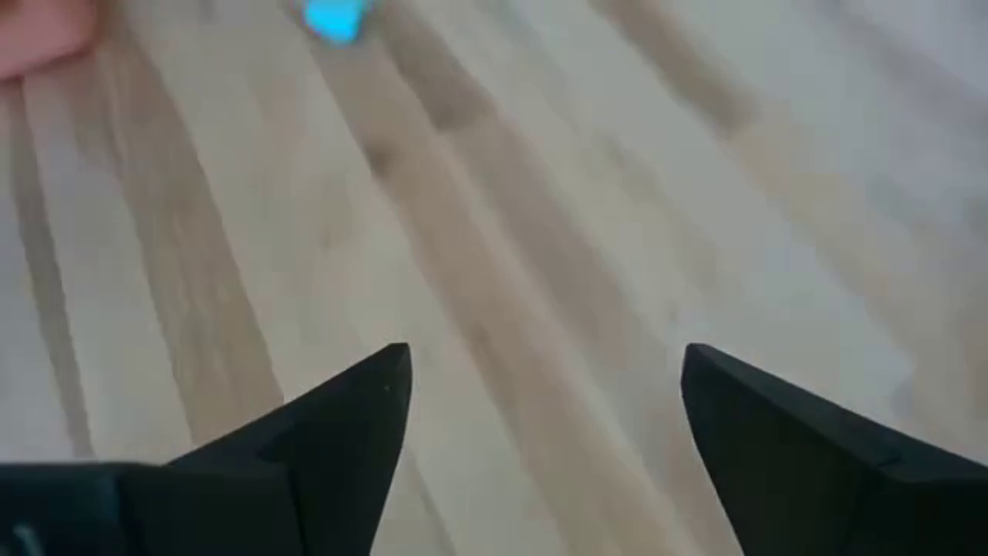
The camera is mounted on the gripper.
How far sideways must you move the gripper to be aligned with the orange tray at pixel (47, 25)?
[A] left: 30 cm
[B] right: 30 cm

A

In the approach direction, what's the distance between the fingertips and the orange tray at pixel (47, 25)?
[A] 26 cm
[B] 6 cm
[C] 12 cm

A

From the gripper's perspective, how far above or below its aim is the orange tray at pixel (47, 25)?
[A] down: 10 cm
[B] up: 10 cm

B

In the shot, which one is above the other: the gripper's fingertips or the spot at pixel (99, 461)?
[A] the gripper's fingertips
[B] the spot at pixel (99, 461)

A

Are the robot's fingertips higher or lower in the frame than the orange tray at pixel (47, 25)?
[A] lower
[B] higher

A

